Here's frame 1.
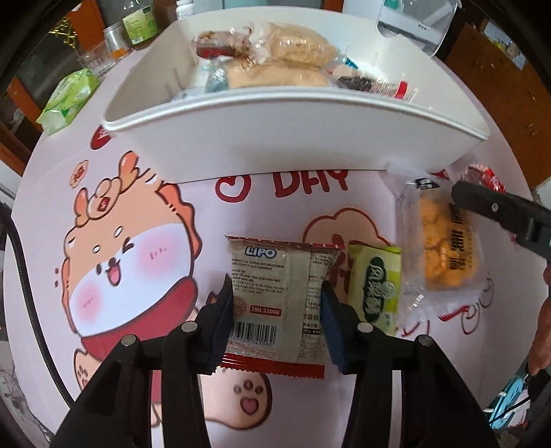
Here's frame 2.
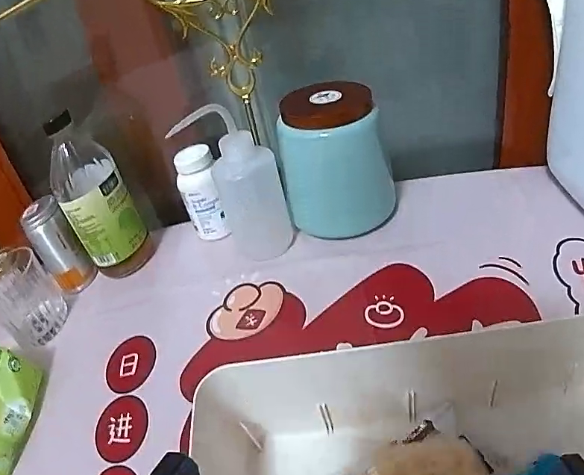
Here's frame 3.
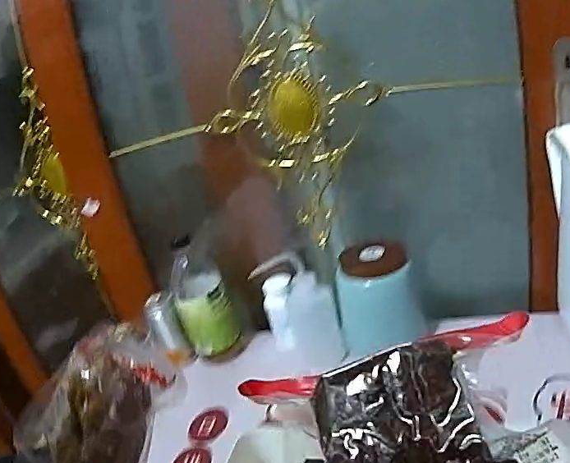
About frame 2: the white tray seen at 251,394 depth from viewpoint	0.27 m
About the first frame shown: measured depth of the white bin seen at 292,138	0.12 m
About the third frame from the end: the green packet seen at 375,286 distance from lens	0.13 m
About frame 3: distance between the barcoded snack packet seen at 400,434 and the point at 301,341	0.54 m
